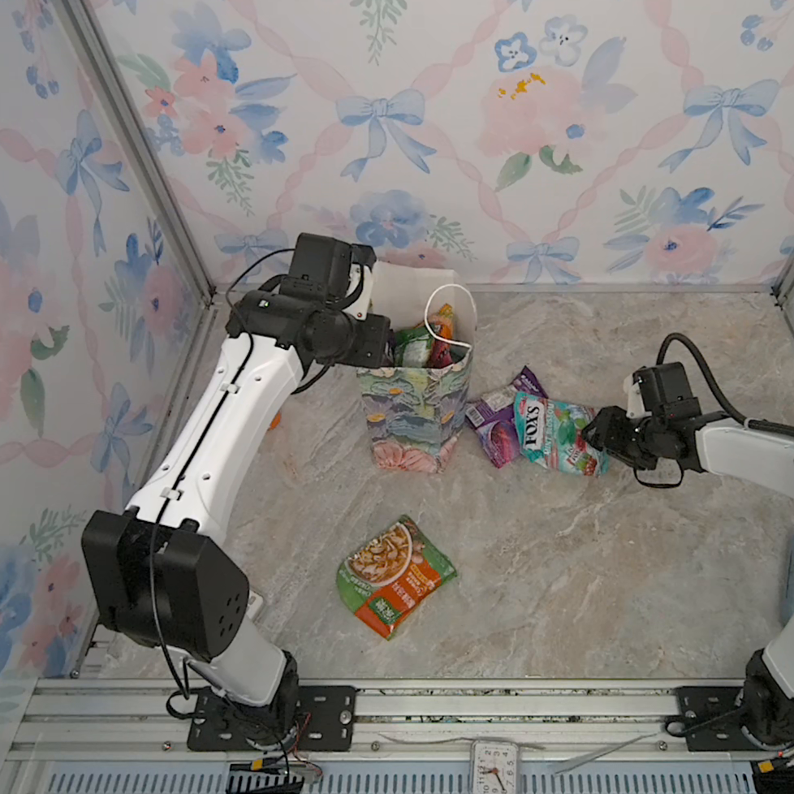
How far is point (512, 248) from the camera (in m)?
1.21
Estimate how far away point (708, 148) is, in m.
1.03
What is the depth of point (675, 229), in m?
1.16
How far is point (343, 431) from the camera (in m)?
1.02
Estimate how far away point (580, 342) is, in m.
1.15
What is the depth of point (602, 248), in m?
1.20
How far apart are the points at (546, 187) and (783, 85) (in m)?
0.40
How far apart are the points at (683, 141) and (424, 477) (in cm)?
70.6
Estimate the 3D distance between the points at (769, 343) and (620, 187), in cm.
40.9
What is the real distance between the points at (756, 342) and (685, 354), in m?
0.14
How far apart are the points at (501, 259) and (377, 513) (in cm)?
56.1
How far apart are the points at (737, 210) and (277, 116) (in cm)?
83.7
